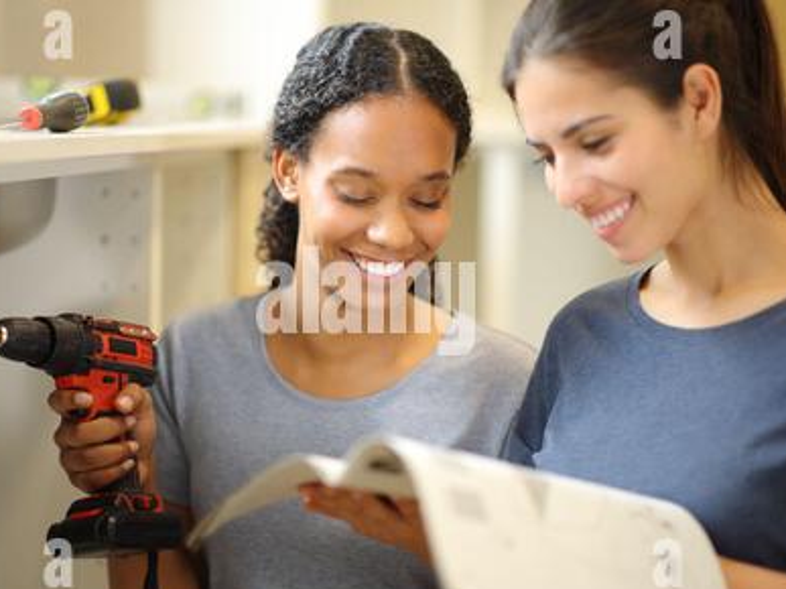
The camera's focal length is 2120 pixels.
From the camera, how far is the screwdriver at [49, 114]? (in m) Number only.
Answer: 1.94
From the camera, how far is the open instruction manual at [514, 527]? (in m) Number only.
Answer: 1.56
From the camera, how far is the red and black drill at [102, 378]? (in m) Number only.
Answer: 1.88
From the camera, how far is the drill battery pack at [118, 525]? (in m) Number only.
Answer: 1.85
